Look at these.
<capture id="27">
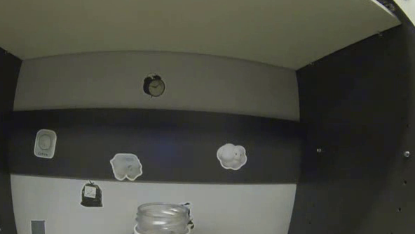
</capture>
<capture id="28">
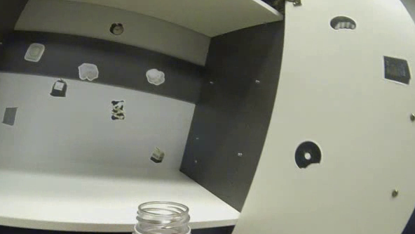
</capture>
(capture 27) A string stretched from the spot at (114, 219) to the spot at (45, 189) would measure 120 mm.
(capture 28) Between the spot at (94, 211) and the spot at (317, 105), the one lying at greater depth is the spot at (317, 105).
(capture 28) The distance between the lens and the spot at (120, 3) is 418 mm.
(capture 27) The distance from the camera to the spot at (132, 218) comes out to 270 mm.
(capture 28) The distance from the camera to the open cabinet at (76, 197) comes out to 246 mm.
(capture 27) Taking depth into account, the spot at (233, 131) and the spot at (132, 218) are 203 mm apart.
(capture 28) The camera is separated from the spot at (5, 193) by 183 mm.
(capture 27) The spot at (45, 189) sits 251 mm from the camera.
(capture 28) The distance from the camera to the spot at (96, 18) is 420 mm.
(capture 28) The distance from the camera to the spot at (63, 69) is 398 mm.
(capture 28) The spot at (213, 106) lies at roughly 505 mm from the camera.
